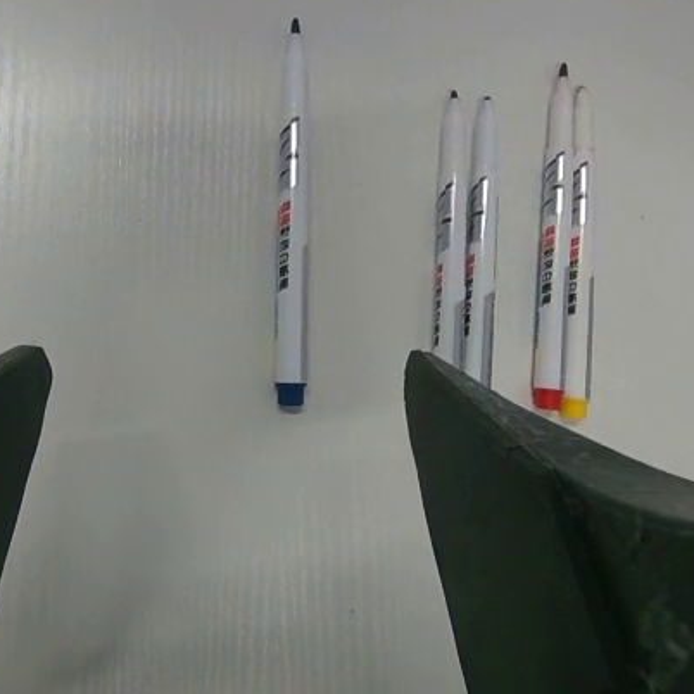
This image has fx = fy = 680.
Prompt: When the blue cap seen at x=292, y=392 is spotted before the yellow cap seen at x=575, y=408 during a straight side-to-side glance across the photo, toward which side, right or left, is the glance moving?
Response: right

Prompt: Two claims: the blue cap seen at x=292, y=392 is to the left of the yellow cap seen at x=575, y=408, or the blue cap seen at x=292, y=392 is to the right of the yellow cap seen at x=575, y=408, from the camera's view. Which direction appears in the false claim: right or left?
Response: right

